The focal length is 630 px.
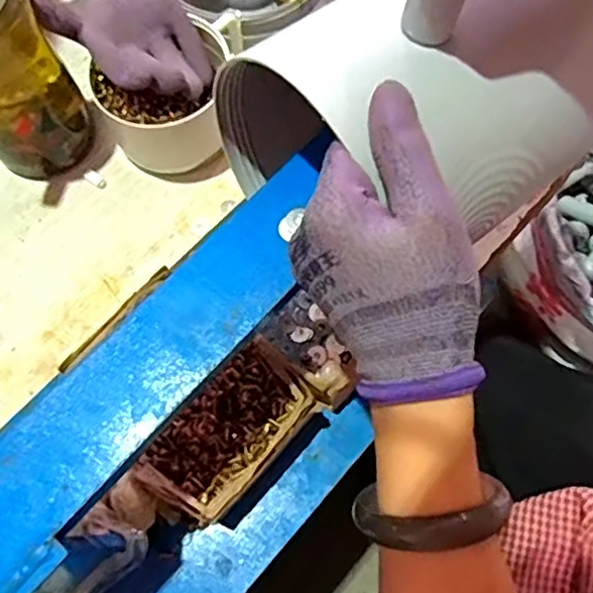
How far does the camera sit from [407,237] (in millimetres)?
249

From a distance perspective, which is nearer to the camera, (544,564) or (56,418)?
(56,418)

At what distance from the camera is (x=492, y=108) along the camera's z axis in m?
0.30

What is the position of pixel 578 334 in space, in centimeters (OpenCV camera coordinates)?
(29.8, 4.0, 66.6)

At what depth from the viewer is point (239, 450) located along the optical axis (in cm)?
40.7

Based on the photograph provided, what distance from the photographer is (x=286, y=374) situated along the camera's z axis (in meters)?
0.41

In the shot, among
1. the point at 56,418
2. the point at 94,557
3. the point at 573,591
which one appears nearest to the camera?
the point at 56,418

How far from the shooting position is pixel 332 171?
0.864ft

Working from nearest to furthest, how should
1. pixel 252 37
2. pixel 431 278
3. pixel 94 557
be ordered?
1. pixel 431 278
2. pixel 94 557
3. pixel 252 37

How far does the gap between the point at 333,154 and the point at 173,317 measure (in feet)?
0.36

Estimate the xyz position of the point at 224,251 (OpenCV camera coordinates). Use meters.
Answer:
(-0.036, -0.023, 0.320)

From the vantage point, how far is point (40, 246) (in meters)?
0.51

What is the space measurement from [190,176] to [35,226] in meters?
0.13

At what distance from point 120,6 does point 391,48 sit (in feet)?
0.96

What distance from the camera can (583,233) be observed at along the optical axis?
2.928ft

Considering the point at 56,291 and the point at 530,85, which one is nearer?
the point at 530,85

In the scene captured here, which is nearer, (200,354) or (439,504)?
(439,504)

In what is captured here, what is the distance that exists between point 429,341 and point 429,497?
2.55 inches

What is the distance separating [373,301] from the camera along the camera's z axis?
25.5cm

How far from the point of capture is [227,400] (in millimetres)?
413

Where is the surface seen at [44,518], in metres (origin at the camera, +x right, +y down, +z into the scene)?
(-0.109, 0.096, 0.280)

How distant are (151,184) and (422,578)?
14.84 inches

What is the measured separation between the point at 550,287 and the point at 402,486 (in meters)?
0.46
